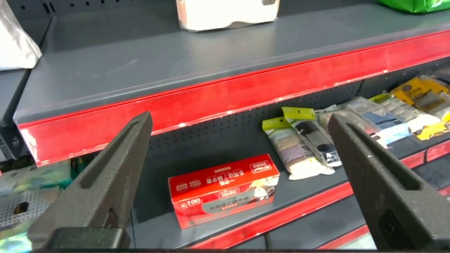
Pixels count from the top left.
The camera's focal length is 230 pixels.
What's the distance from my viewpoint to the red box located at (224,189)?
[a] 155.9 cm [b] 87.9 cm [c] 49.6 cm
[c] 49.6 cm
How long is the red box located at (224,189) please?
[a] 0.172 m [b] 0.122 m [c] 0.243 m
[c] 0.243 m
